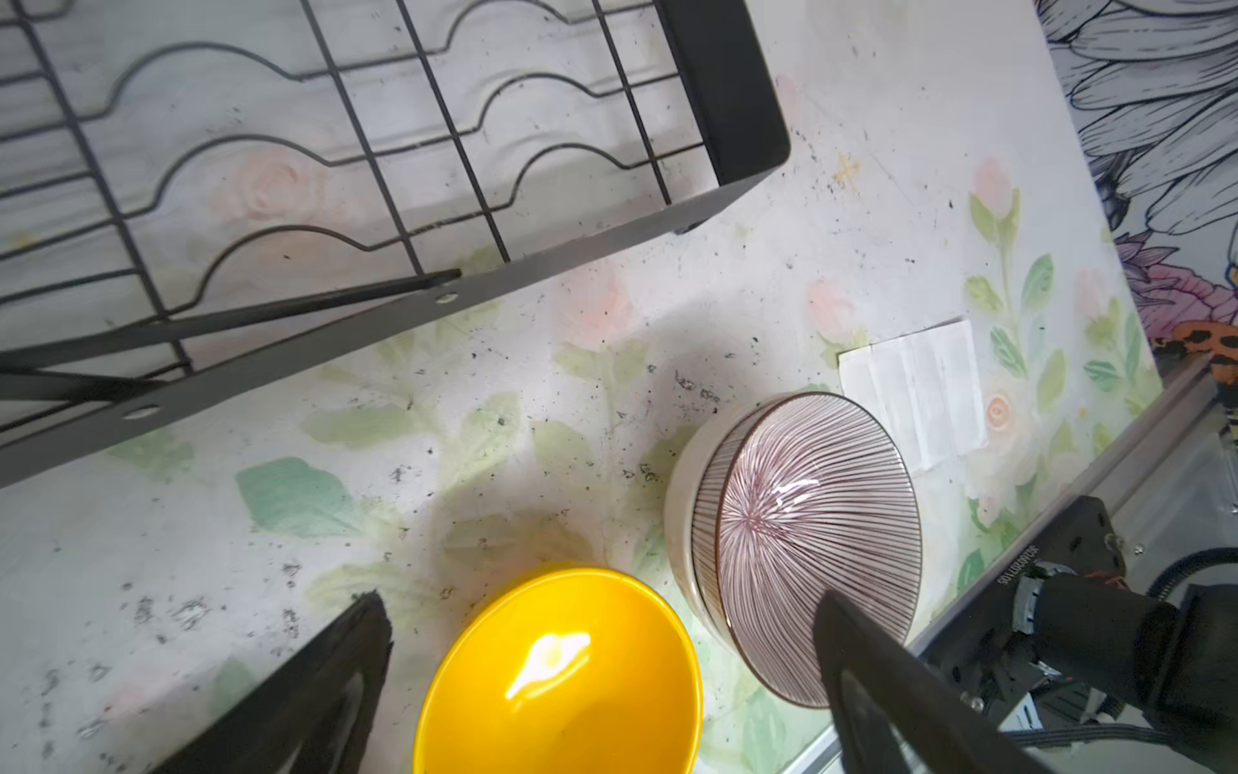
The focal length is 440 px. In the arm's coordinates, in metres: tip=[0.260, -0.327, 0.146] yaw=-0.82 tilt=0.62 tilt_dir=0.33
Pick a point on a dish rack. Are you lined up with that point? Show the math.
Dish rack: at (285, 175)
Going straight down, the gripper lands at: (527, 506)
Gap right in the image: about -0.108 m
Gap up in the image: about 0.142 m
Image right, in the arm's axes = (cos(yaw), sin(yaw)) = (cos(-0.82), sin(-0.82)) = (0.682, -0.731)
Image up, in the arm's axes = (-sin(yaw), cos(yaw)) = (0.731, 0.682)
Move = gap right * image right + gap up * image up = -0.108 * (0.682, -0.731) + 0.142 * (0.731, 0.682) = (0.030, 0.176) m
Target = tip + move = (0.260, -0.327) + (0.030, 0.176) = (0.290, -0.151) m
Distance to move = sqrt(0.030^2 + 0.176^2) = 0.179 m
Lined up (within 0.02 m)? 0.179 >= 0.02, so no
